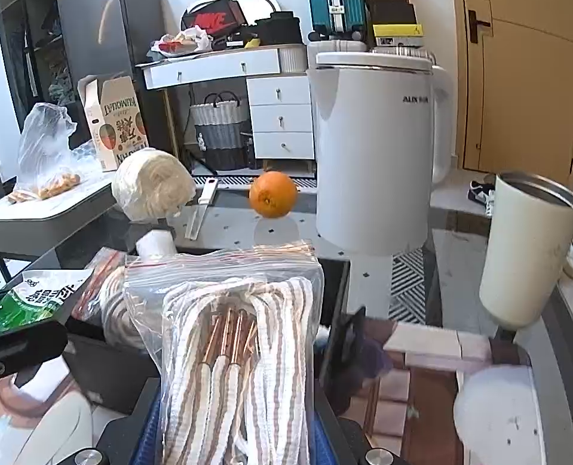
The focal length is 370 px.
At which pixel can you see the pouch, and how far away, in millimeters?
(30, 300), 161 millimeters

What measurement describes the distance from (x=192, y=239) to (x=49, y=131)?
3.014ft

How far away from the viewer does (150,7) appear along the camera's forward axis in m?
2.038

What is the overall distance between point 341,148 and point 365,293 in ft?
0.507

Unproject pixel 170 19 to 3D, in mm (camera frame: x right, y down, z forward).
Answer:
(-740, -1561, 2213)

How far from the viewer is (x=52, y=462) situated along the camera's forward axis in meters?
0.172

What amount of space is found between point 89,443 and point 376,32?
79.15 inches

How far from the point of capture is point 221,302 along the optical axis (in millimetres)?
123

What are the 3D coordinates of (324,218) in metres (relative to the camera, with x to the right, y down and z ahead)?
(0.047, -0.017, 0.449)

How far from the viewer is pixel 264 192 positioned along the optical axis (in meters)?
0.478

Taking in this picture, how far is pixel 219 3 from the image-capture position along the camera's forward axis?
6.485 feet

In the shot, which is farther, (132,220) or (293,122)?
(293,122)

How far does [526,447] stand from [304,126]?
192.2 centimetres

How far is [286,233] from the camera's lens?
47.1cm

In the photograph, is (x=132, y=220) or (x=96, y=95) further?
(x=96, y=95)

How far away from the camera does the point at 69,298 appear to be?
5.83 inches

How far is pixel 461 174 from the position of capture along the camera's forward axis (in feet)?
7.122

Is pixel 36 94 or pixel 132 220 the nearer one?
pixel 132 220
